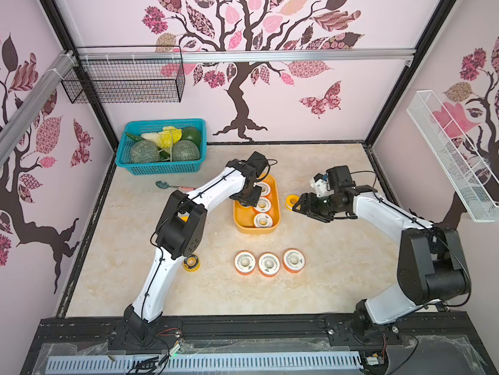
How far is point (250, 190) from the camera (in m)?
0.83
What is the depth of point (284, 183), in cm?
110.8
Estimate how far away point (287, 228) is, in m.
0.96
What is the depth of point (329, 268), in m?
0.88
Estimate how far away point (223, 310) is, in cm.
80.4
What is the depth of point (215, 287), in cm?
83.8
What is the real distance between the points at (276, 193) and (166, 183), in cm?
44.0
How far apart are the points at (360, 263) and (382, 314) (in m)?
0.29
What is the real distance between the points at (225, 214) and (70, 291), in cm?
56.1
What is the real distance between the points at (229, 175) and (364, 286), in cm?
57.0
